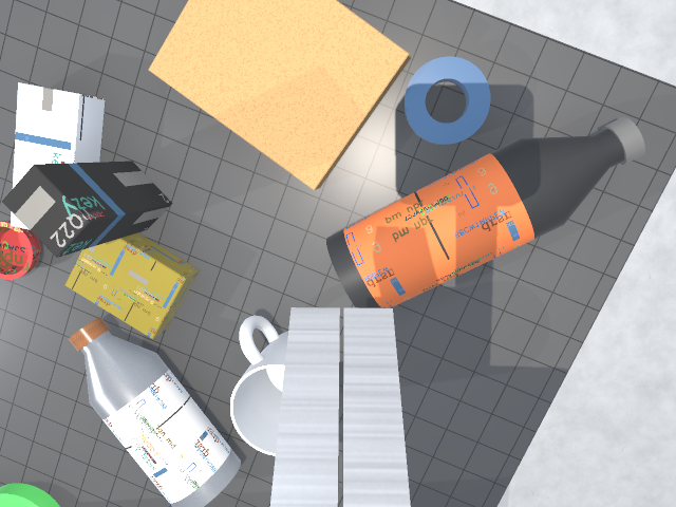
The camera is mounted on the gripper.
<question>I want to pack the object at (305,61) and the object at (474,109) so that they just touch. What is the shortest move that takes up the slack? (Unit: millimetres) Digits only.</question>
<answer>10</answer>
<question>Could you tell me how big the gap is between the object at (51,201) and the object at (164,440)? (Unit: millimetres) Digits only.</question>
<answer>78</answer>
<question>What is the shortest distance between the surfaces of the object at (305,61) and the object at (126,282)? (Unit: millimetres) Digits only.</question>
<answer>119</answer>
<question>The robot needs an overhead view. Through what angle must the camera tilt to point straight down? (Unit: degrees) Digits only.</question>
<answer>12</answer>
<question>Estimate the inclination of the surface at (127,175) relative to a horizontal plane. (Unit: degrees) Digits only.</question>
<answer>90</answer>
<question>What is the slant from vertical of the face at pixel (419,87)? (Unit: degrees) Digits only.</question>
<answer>90</answer>
